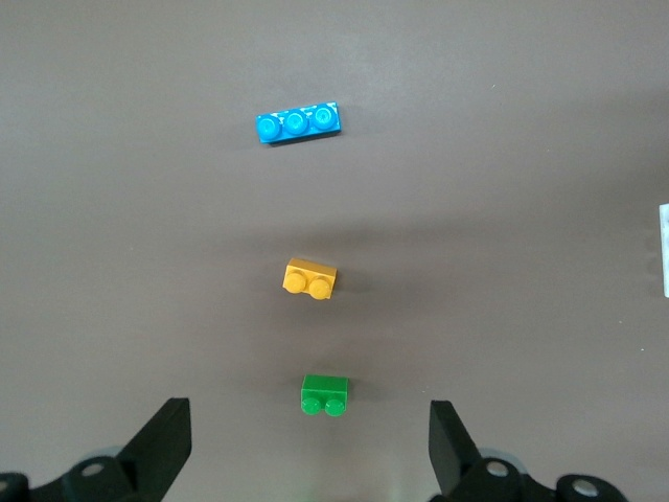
1. How far do the fingertips need to slide left or right to match up with the small orange-yellow two-stud plastic block?
Left 2.5 centimeters.
2. What distance is the green brick near [324, 392] from the camera at?
55.5 centimeters.
3. If the hand keeps moving straight where it points, how far until the fingertips are level with the blue brick near [312, 120]?
30.7 centimeters.
4. What is the lateral distance, with direction, from the gripper tips to the blue brick near [312, 120]?
Left 1.9 centimeters.
5. For the small orange-yellow two-stud plastic block, give the up-or-down offset from the gripper's boresight in the wrist image.
Up 0.5 centimeters.
